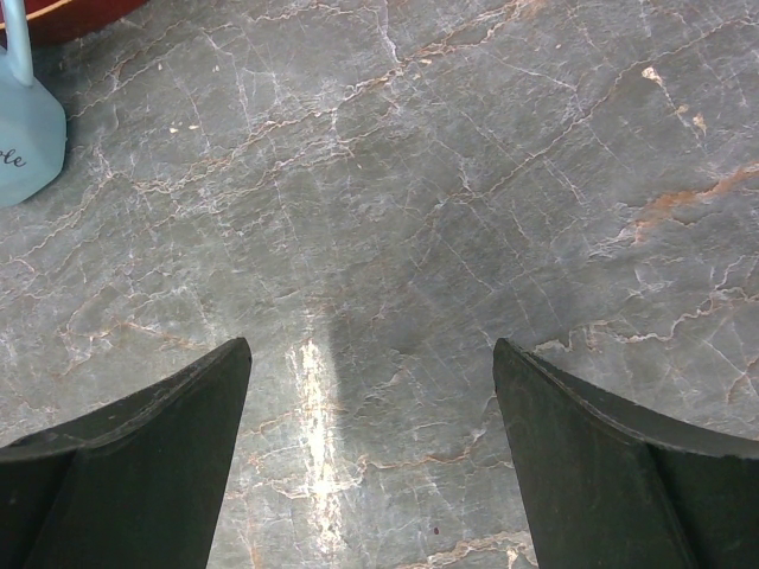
<question>How much more must the gripper move forward for its fingers to be level with the spot @ [18, 132]? (Unit: centimeters)</question>
<answer>9.3</answer>
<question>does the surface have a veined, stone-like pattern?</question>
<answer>Yes, it does</answer>
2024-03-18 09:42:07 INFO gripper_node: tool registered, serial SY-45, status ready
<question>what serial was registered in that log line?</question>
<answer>SY-45</answer>
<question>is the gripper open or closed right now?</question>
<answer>Open</answer>
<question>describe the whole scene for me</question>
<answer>Two dark gripper fingers reach in from the bottom corners over a grey, stone-look surface with pale and rusty veins. A light blue object with dark script lettering is partly visible at the left edge near the top, next to part of a dark red curved object in the top left corner. The rest of the surface is mostly clear.</answer>
